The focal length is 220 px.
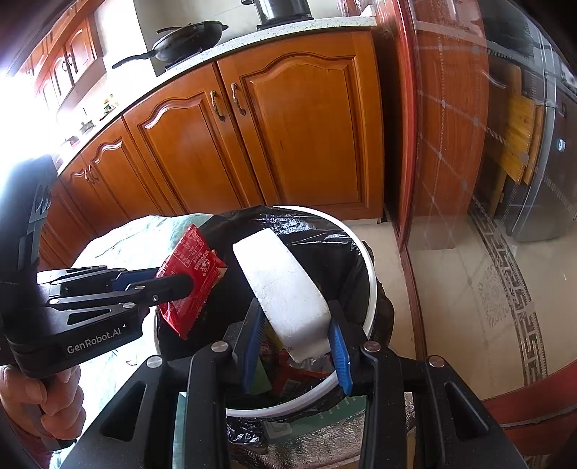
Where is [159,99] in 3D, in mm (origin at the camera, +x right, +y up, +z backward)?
(-455, 507, -528)

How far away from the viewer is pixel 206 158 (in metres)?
0.715

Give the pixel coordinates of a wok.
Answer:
(190, 36)

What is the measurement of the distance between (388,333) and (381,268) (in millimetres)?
645

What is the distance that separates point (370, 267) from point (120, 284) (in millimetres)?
189

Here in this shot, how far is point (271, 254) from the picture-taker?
0.129 meters

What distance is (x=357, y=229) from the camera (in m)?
0.893

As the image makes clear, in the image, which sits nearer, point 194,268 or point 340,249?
point 194,268

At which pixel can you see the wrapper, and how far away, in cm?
(190, 274), 16.2 cm

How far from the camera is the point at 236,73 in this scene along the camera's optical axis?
48.1 cm

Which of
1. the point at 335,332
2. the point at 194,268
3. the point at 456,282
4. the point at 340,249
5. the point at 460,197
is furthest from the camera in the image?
the point at 456,282

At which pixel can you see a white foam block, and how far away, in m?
[284,284], 0.113 m

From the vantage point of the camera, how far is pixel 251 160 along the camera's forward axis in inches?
28.05

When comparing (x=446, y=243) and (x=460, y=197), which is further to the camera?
(x=446, y=243)

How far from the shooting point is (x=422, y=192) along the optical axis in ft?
1.626

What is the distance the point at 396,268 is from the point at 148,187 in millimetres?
1090

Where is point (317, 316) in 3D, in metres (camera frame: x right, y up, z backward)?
(0.011, -0.031, -0.096)

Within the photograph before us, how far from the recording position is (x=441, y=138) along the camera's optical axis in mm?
322

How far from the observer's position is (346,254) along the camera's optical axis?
196 mm

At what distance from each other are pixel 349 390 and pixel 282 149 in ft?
2.344
